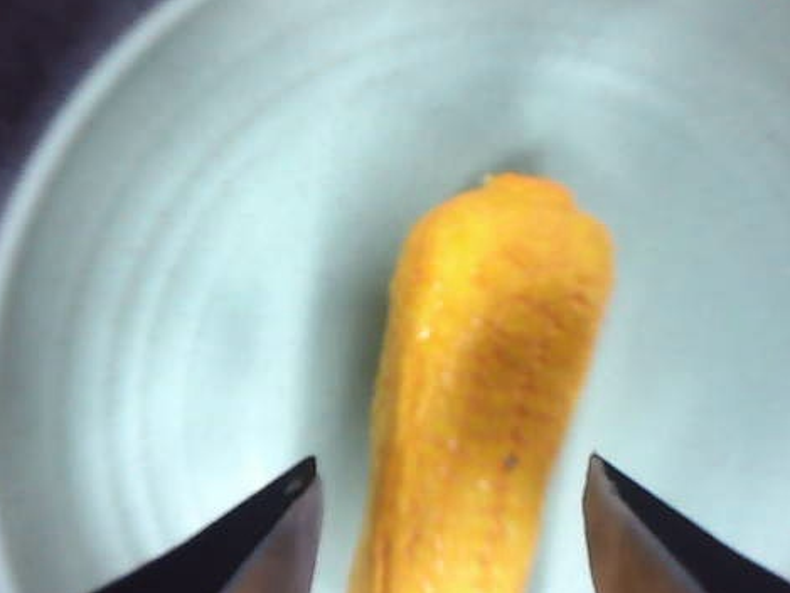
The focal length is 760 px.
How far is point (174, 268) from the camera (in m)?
0.159
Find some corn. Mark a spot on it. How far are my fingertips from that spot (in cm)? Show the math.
Where the fingertips would meet: at (455, 476), depth ≈ 13.4 cm
Corn: at (484, 432), depth ≈ 13.5 cm
Forward = object depth - fingertip depth = 13.5 - 13.4 = 0.1 cm
Right of the fingertips ≈ 0.5 cm
Down from the fingertips ≈ -0.8 cm
Distance = sqrt(forward^2 + right^2 + down^2) = sqrt(0.1^2 + 0.5^2 + (-0.8)^2) = 0.9 cm
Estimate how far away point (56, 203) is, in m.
0.140
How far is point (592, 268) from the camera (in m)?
0.139
